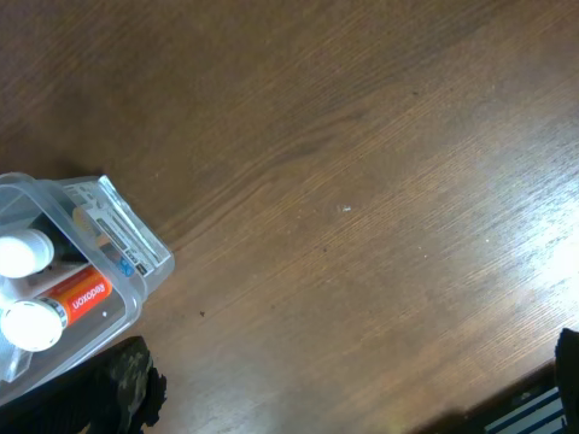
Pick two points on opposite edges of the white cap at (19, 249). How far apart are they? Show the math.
Real span ≈ 2.9 cm
Endpoints: (14, 231), (28, 274)
Span in the image = √((28 − 14)² + (274 − 231)²) = 45 px
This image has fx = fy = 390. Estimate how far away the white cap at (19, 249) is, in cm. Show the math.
Distance = focal length × real span / span in the image = 390 × 2.9 / 45 = 25.1 cm
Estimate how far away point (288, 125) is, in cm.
34.3
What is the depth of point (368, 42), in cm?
32.6
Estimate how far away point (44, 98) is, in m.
0.341
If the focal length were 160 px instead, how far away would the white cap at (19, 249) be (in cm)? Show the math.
Distance = focal length × real span / span in the image = 160 × 2.9 / 45 = 10.3 cm
